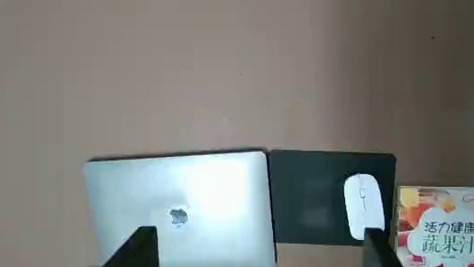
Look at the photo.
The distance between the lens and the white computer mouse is 22 in.
